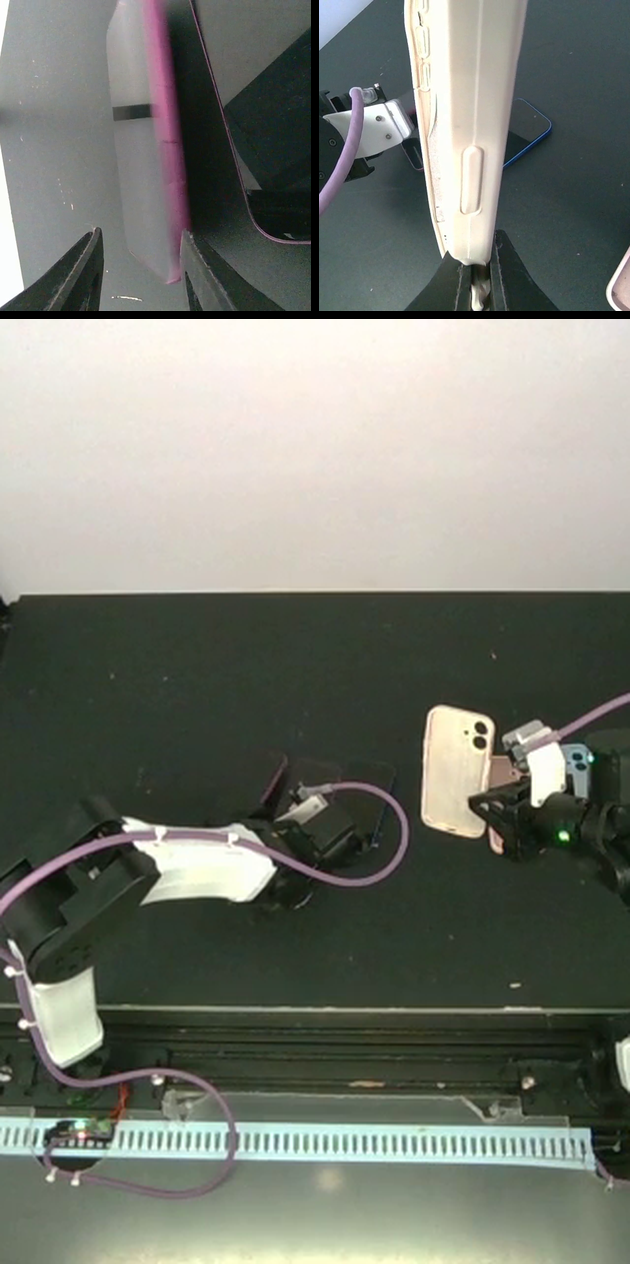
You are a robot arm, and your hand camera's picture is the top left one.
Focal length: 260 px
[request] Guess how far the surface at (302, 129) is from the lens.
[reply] 8.6 cm.
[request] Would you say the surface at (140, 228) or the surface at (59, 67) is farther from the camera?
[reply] The surface at (59, 67).
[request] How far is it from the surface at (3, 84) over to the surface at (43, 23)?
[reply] 24.6 cm.
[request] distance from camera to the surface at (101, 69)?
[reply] 18.9 cm.
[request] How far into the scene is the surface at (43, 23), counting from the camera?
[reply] 28.6 cm.
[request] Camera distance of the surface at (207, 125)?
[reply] 11.6 cm.
